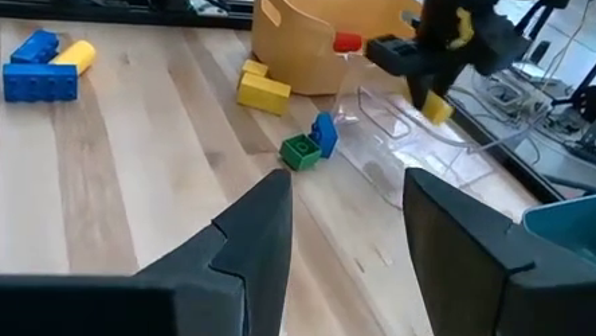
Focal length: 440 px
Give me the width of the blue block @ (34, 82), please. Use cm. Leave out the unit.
3.8

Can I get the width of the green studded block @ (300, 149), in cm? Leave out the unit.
3.9

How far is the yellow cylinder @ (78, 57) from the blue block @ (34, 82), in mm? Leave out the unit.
68

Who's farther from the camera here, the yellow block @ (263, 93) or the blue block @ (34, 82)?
yellow block

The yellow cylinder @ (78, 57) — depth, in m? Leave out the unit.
0.486

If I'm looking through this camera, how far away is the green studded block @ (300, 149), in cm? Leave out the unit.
47.4

